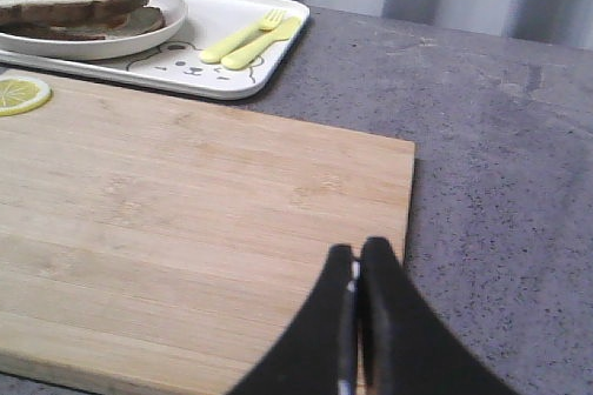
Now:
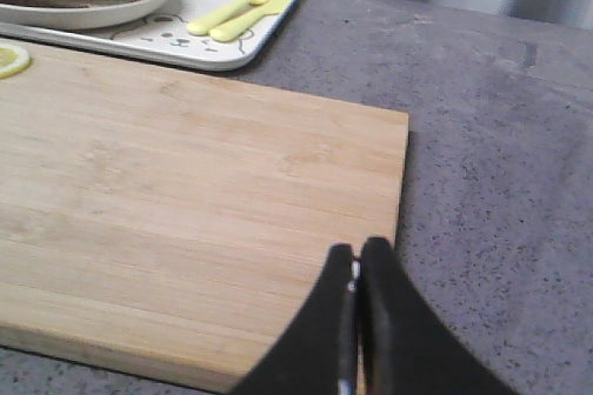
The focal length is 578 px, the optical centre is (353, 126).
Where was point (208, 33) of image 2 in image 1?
[220, 61]
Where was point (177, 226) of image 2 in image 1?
[194, 261]
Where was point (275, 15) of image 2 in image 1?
[285, 41]
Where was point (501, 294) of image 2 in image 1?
[505, 325]
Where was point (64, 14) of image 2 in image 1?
[81, 46]
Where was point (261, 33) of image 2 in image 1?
[271, 60]
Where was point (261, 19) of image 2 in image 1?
[271, 45]
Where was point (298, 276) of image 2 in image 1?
hidden
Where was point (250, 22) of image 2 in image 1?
[260, 49]
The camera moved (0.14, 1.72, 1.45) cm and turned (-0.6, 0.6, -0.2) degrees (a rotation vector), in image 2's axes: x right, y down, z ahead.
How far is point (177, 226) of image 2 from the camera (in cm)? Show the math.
Same point in image 1: (194, 261)
Lens distortion: small
Corrected for the turn = (194, 261) rotated by (0.6, -0.6, 0.2) degrees = (187, 254)
Parallax in y = 254 − 226 = 28 px
Pixels from centre = 254 − 126 = 128 px
Depth = (focal length × move down − pixels from centre × move ahead) ÷ parallax = (578 × 1.72 − 128 × 1.45) ÷ 28 = (994.16 − 185.6) ÷ 28 = 808.56 ÷ 28 = 28.9 cm
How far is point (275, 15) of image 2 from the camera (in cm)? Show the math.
Same point in image 1: (285, 41)
Lens distortion: small
Corrected for the turn = (285, 41) rotated by (0.6, -0.6, 0.2) degrees = (279, 34)
Parallax in y = 34 − 15 = 19 px
Pixels from centre = 34 − 126 = -92 px
Depth = (focal length × move down − pixels from centre × move ahead) ÷ parallax = (578 × 1.72 − (-92) × 1.45) ÷ 19 = (994.16 − (-133.4)) ÷ 19 = 1127.56 ÷ 19 = 59.3 cm
